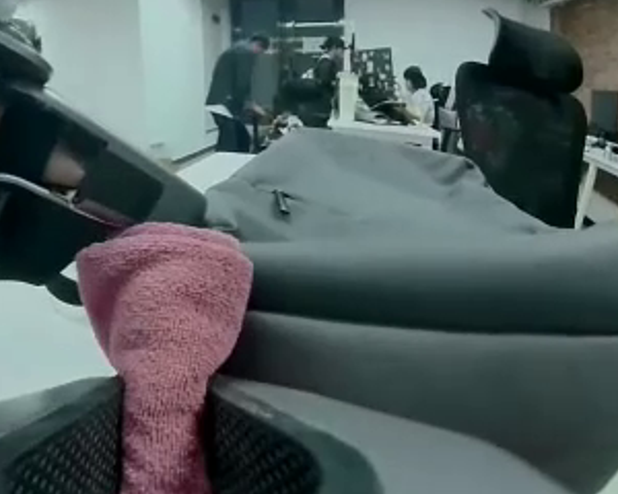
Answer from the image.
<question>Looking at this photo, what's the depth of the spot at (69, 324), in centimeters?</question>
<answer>18.5</answer>
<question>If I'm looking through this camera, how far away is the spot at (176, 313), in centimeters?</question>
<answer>8.3</answer>
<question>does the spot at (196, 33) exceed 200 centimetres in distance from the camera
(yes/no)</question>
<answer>yes</answer>
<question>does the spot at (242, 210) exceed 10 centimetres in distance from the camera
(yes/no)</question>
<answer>yes</answer>
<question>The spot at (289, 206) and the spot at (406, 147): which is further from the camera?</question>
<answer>spot at (406, 147)</answer>
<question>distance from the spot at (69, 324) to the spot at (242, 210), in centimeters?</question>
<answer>16.1</answer>
